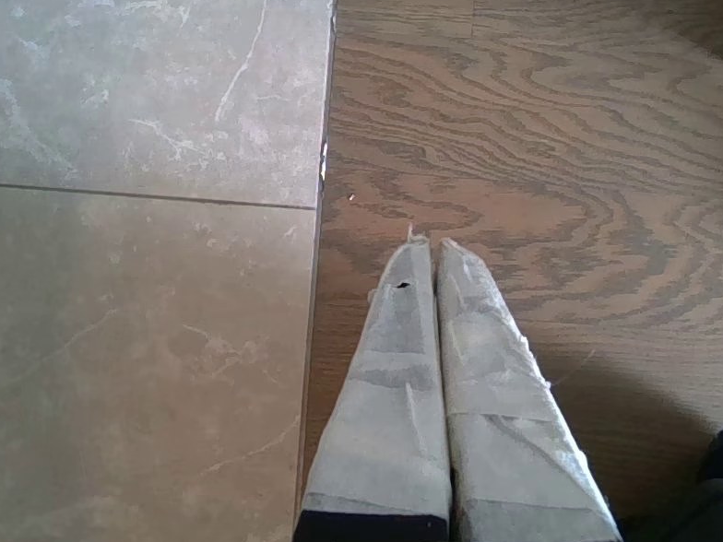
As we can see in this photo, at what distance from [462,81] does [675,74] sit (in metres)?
0.201

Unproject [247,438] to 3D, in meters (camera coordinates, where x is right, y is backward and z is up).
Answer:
(-0.110, -0.573, -0.163)

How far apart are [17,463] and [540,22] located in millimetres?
666

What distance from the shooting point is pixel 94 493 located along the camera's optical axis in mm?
582

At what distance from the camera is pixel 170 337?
0.575m

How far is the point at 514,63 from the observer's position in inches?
22.17

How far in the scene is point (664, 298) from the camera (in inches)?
22.09

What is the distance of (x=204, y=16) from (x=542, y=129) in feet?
1.111

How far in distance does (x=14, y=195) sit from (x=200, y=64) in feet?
0.724

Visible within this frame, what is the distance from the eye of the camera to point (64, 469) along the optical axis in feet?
1.917

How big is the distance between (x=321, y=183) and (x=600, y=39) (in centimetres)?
29.7

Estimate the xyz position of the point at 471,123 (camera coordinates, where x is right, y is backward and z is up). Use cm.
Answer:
(10.5, -56.6, 13.9)

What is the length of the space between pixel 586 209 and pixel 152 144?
16.51 inches

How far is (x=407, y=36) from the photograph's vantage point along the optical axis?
567mm

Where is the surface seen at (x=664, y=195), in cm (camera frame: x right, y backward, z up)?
(28.9, -55.9, 7.1)

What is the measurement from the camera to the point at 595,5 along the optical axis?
1.832ft

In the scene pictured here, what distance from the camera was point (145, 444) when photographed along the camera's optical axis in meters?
0.578

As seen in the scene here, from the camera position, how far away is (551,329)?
1.859 ft
